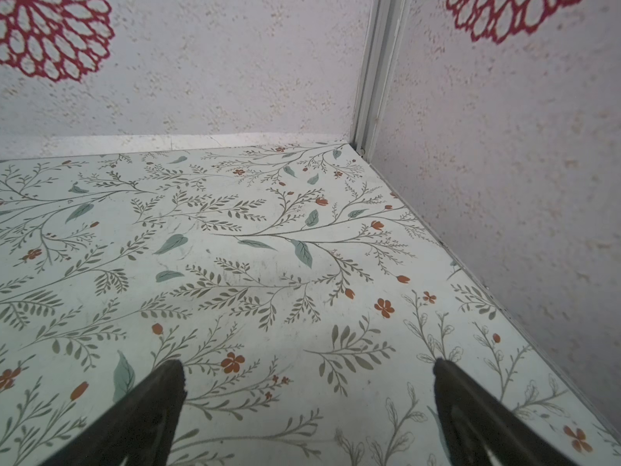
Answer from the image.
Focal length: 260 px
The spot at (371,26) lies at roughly 0.409 m from the camera.
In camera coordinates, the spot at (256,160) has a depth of 0.393 m.
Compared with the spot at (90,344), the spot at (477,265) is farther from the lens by 0.138 m.
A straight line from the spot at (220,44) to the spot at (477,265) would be 0.452 m long.
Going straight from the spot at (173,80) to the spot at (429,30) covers 0.369 m.
